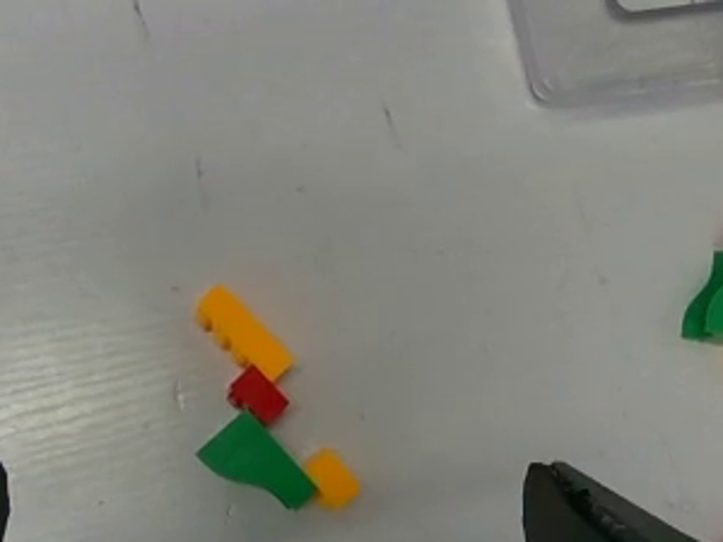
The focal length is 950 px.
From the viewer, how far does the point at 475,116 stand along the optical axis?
32.0 centimetres

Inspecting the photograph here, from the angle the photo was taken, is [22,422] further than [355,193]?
No

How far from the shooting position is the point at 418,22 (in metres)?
0.323

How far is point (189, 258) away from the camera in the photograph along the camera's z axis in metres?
0.289

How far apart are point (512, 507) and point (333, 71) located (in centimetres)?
15.1

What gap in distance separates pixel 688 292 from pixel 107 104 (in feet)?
0.652

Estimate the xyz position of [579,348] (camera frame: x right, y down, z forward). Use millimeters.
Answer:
(70, 25, 310)

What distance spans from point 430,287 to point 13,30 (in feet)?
0.501

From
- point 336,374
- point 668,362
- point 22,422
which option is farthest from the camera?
point 668,362

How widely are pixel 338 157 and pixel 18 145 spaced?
3.91 inches

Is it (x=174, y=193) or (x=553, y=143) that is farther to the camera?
(x=553, y=143)

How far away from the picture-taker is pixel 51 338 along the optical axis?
0.275 m

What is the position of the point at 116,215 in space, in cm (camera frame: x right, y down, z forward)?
(-7.5, -1.7, 28.8)

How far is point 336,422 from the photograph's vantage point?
28.8 cm

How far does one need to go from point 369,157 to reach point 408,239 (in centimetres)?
2.9

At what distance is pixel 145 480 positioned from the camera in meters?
0.272

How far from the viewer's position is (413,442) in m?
0.292

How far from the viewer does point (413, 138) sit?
31.4 centimetres

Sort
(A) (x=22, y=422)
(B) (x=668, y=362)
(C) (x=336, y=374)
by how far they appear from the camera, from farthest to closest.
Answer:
(B) (x=668, y=362) → (C) (x=336, y=374) → (A) (x=22, y=422)

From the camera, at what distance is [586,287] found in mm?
315

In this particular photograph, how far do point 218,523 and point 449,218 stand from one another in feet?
0.399

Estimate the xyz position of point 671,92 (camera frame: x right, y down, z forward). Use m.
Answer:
(0.106, -0.060, 0.338)
